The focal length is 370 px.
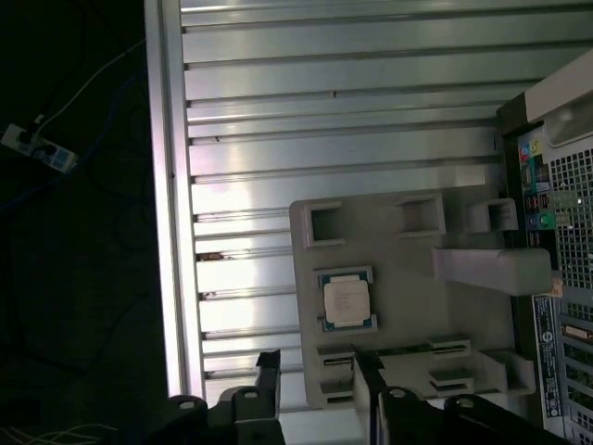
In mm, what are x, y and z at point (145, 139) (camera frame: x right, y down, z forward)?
(-496, -287, 1196)

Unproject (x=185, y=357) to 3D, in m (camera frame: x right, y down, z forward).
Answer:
(-0.112, 0.132, 0.368)

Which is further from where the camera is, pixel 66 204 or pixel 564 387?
pixel 66 204

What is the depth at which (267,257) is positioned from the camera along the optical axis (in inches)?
14.70

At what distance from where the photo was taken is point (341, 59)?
385 mm

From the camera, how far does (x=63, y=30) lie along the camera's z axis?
1.213 meters

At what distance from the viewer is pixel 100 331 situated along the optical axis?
3.836 ft

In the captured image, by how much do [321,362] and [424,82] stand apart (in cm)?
30.4

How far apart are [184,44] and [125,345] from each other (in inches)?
42.01

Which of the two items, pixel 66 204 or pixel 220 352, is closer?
pixel 220 352

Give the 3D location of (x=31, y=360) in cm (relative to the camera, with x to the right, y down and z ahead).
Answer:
(-84.4, 42.5, 115.6)

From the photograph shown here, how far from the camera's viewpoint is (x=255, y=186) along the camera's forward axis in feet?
1.231

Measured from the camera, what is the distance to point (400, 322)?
36.8 centimetres

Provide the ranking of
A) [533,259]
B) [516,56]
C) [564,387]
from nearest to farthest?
[533,259], [564,387], [516,56]

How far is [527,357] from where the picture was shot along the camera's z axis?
0.340 metres

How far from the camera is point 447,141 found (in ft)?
1.255

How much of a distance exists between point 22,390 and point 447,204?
1397 mm

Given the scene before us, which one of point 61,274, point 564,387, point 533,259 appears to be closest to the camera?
point 533,259

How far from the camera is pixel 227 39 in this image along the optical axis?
0.382m

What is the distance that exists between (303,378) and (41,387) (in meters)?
1.192

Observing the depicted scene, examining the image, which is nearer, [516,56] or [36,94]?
[516,56]

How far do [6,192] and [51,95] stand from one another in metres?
0.350

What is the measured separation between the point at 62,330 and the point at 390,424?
4.425 ft
